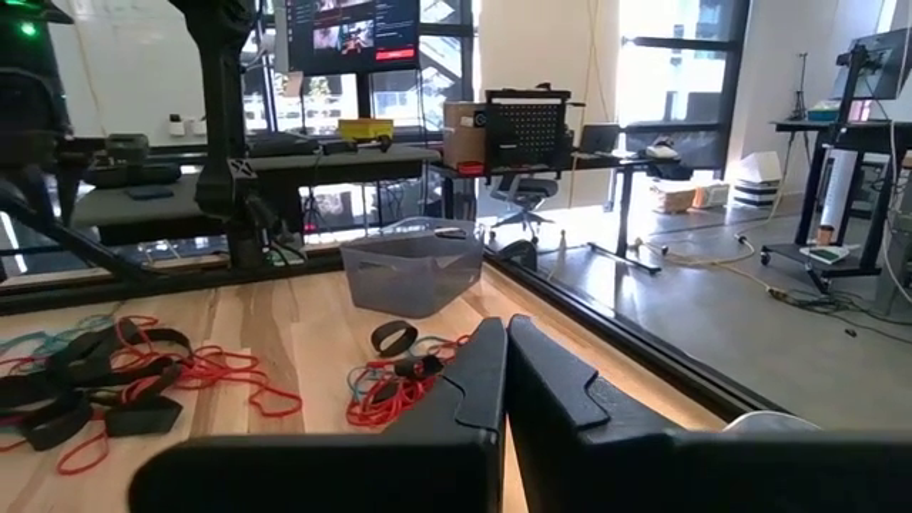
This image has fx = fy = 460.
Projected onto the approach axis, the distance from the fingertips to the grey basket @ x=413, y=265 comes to 41 centimetres.
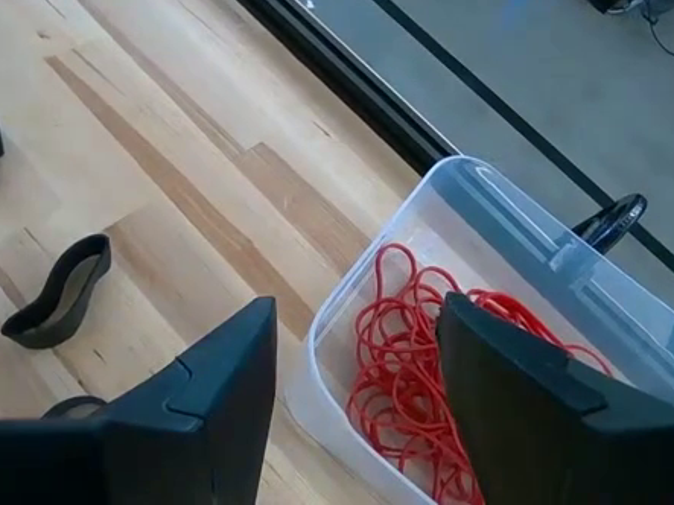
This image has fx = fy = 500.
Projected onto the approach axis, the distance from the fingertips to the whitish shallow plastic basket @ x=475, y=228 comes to 20 centimetres.
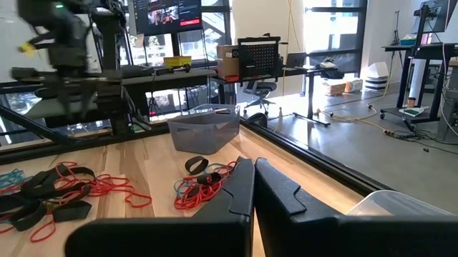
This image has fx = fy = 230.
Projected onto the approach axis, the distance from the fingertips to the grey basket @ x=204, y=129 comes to 42 centimetres.
